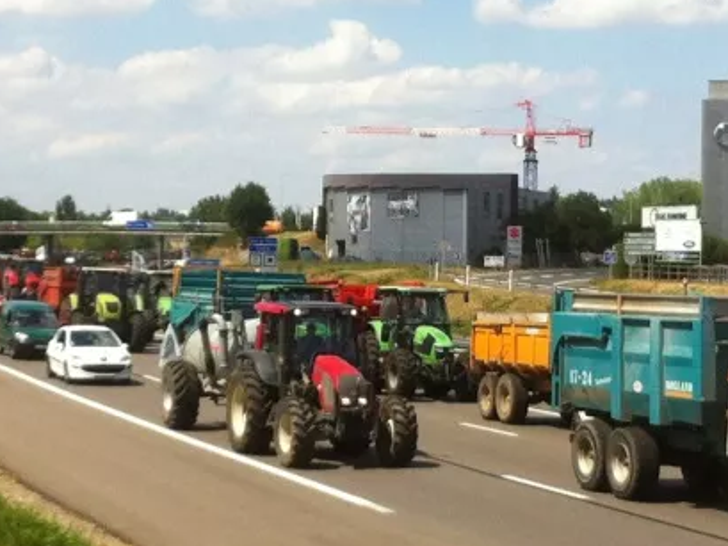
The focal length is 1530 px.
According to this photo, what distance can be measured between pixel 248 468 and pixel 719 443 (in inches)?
281

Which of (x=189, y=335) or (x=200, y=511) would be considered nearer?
(x=200, y=511)

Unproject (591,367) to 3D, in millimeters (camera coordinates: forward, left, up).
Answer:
(20064, -2996, -1241)

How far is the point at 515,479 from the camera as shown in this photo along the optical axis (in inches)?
829

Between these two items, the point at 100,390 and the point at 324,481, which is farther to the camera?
the point at 100,390

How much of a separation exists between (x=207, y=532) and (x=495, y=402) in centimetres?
1417

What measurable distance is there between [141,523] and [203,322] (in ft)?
34.2

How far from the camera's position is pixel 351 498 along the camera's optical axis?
18949 mm

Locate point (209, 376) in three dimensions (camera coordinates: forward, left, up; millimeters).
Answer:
(27044, 2732, -1822)

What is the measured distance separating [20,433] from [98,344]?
11687mm

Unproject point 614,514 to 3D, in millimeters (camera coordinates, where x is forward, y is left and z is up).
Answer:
(17850, -2933, -2829)

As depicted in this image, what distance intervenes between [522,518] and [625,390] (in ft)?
8.40

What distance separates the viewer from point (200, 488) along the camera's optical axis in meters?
19.9

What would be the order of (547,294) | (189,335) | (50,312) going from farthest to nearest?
(547,294) > (50,312) > (189,335)

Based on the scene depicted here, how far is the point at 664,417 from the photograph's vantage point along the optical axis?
59.8ft

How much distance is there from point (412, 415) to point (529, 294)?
148ft

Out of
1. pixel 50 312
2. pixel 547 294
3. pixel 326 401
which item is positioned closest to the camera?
pixel 326 401

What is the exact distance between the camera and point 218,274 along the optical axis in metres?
32.3

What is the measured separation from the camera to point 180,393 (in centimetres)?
2649

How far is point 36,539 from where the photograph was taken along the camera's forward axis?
13566mm

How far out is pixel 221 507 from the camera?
18272 mm

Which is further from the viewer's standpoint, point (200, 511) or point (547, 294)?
point (547, 294)

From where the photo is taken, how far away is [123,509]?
18.2m
